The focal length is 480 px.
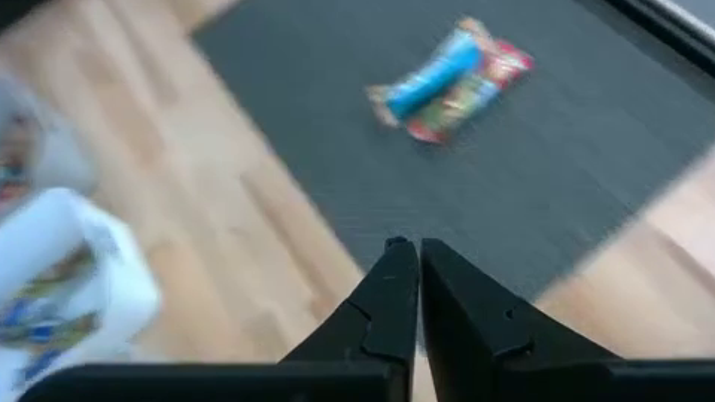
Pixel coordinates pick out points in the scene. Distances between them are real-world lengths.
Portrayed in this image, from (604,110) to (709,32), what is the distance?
0.403ft

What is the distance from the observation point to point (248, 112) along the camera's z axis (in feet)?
1.73

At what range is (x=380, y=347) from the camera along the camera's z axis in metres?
0.06

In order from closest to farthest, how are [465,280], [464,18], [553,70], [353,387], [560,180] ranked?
[353,387] → [465,280] → [560,180] → [553,70] → [464,18]

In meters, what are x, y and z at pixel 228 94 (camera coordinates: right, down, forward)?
(-0.143, -0.119, 0.541)

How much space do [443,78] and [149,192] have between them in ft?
1.07

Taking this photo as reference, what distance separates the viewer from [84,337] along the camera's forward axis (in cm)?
46.8

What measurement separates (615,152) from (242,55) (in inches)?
16.00

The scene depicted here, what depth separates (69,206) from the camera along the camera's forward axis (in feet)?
1.50

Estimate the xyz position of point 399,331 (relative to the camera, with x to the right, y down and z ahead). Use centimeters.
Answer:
(0.6, 1.7, 6.6)

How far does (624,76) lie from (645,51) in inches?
1.36

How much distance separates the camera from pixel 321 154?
489 millimetres

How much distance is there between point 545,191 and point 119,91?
1.609 feet

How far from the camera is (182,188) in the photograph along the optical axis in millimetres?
515

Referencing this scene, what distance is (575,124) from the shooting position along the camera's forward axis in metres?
0.44

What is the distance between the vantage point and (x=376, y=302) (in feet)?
0.24

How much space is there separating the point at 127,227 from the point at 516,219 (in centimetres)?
39.0

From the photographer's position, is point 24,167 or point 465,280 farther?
point 24,167

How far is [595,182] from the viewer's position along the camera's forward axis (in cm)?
41.6

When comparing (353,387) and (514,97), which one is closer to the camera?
(353,387)

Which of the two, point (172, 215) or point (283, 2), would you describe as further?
point (283, 2)

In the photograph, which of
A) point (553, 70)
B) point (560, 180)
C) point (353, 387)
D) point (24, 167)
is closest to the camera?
point (353, 387)

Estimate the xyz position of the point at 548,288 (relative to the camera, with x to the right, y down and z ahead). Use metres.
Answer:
(0.159, 0.072, 0.397)
